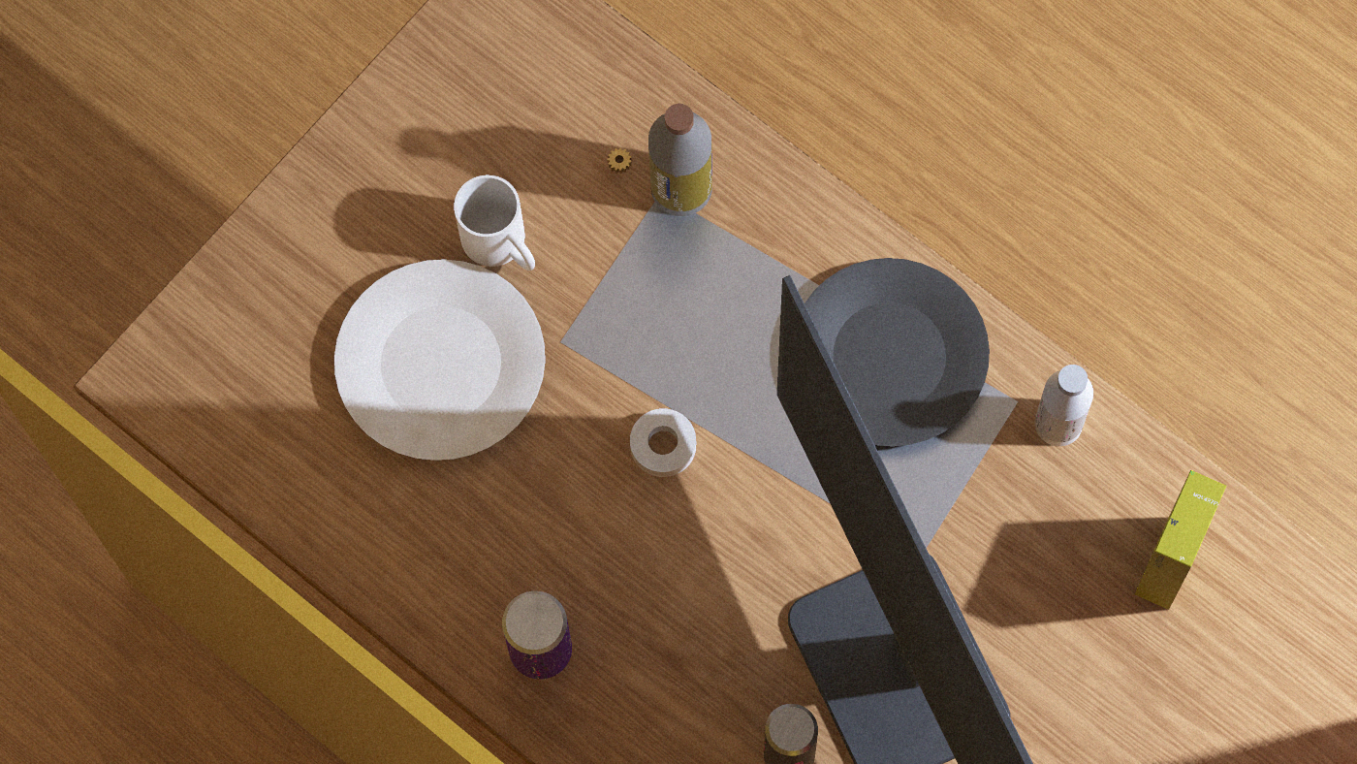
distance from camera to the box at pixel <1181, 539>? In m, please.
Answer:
3.37 m
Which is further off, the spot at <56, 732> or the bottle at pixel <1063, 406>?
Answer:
The spot at <56, 732>
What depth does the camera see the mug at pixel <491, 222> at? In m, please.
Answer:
3.67 m
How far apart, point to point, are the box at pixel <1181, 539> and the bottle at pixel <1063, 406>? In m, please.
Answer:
0.20 m
